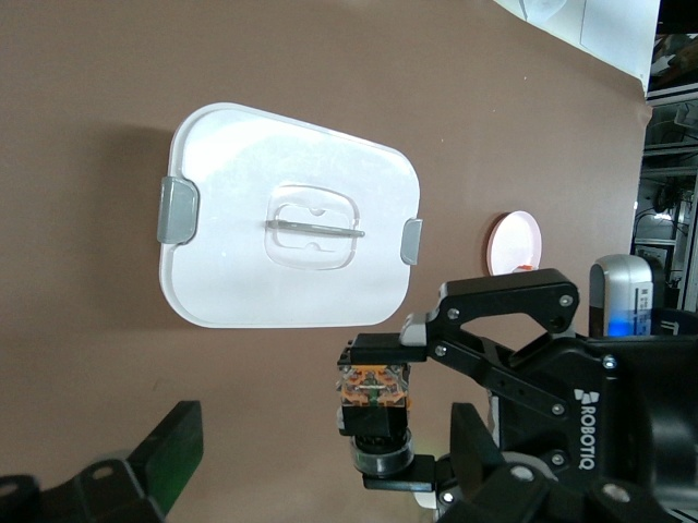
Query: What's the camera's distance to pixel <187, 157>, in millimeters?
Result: Approximately 410 millimeters.
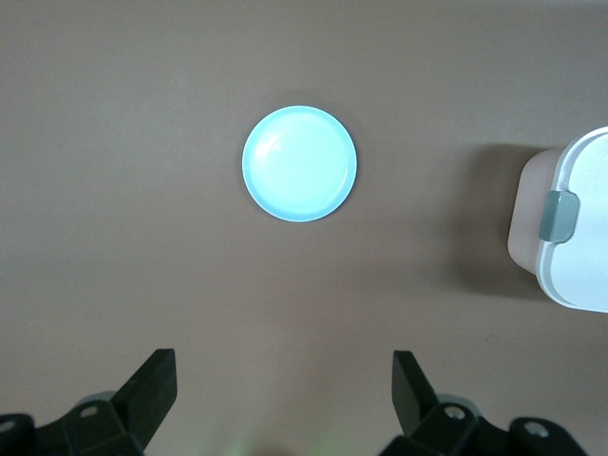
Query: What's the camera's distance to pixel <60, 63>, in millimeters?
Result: Approximately 598 millimeters.
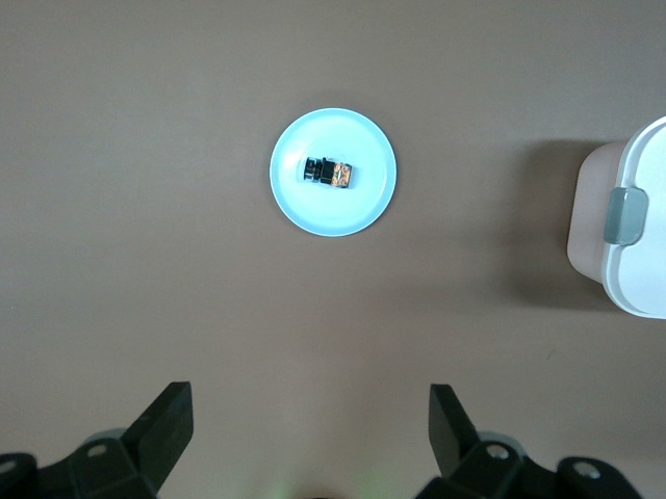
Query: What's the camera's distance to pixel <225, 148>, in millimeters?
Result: Approximately 608 millimeters.
